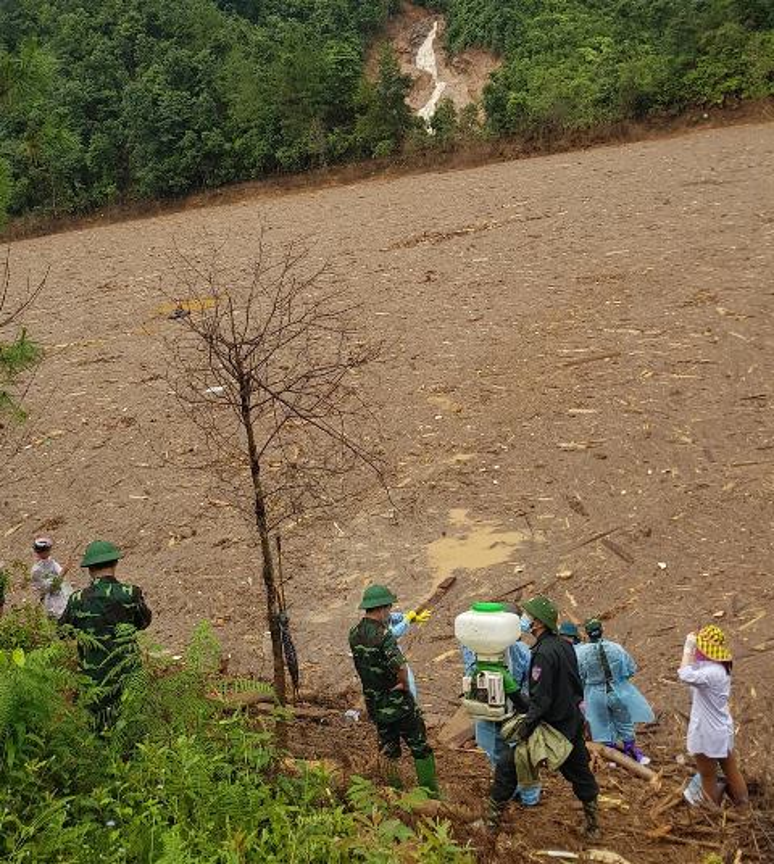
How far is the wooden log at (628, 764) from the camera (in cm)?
576.6
